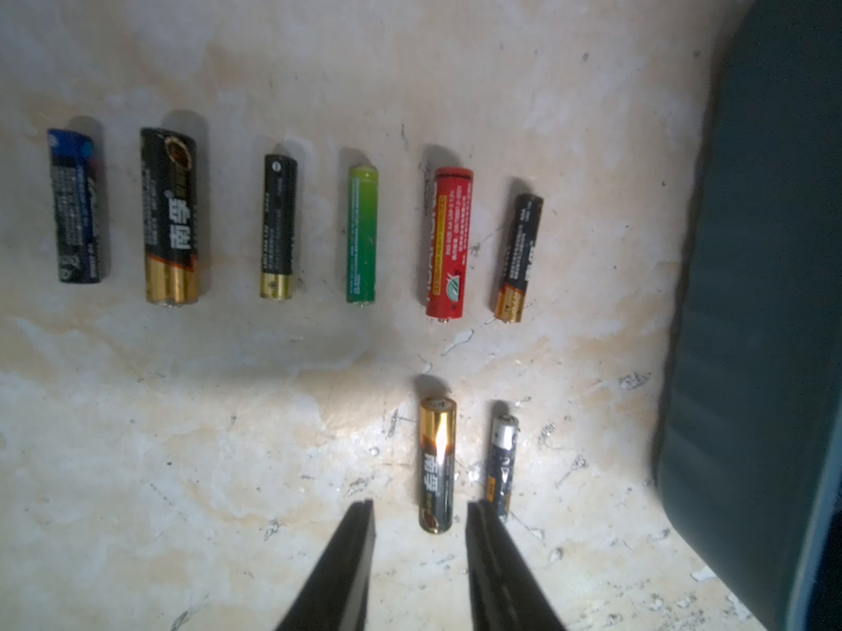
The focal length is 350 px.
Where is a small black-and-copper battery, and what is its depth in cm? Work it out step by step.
Location: (437, 407)
Edges: (436, 533), (438, 397)
Apparent size = √((438 − 436)² + (533 − 397)²) = 136 px
Physical size ≈ 5.0 cm
Depth = focal length × physical size ÷ apparent size = 350 × 5.0 ÷ 136 = 12.9 cm
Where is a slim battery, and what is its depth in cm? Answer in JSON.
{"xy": [70, 148], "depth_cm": 10.3}
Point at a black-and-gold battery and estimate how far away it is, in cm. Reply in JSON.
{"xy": [278, 165], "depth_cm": 11.0}
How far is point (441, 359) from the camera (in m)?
0.139
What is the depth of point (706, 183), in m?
0.128
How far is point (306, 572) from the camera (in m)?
0.147
